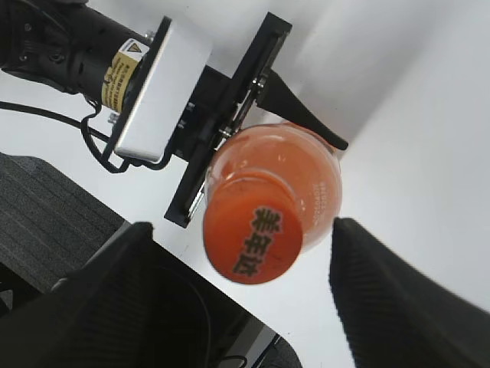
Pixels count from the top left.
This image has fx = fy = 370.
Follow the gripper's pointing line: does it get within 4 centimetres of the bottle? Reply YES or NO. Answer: YES.
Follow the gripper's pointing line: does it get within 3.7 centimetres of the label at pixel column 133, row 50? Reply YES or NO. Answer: NO.
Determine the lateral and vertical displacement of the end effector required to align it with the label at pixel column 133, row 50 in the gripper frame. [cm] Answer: Left: 6.7 centimetres / up: 4.3 centimetres.
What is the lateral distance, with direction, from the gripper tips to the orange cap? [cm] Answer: Right: 0.3 centimetres.
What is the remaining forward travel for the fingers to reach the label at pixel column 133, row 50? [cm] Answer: Around 15.4 centimetres.
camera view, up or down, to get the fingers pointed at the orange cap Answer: Up.
